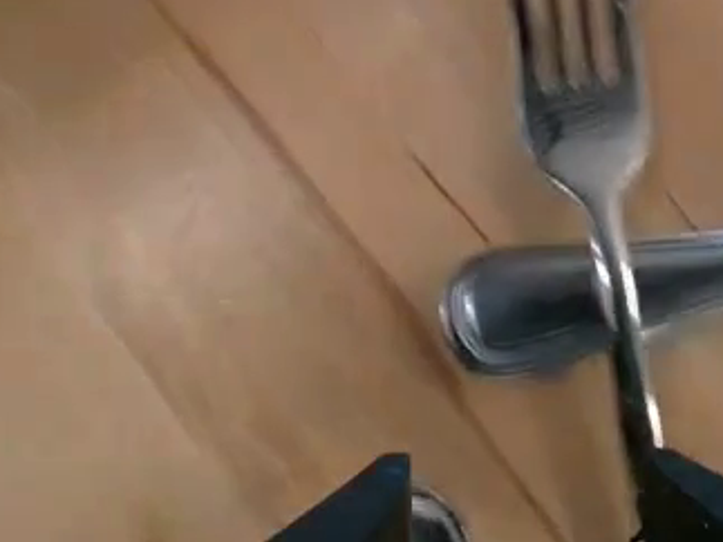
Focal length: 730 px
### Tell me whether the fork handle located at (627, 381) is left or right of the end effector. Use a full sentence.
Measured against the claw, the fork handle located at (627, 381) lies right.

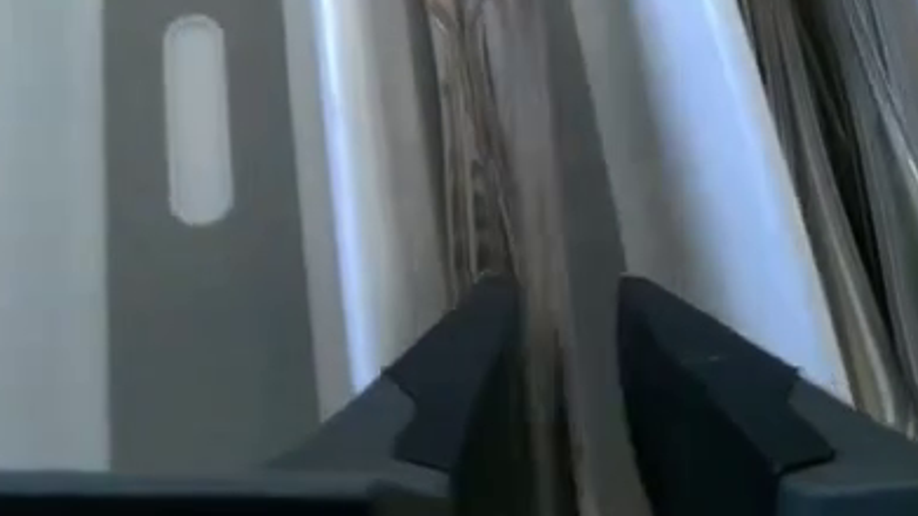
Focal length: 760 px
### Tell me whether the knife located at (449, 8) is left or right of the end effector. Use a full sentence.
Measured against the claw, the knife located at (449, 8) lies left.

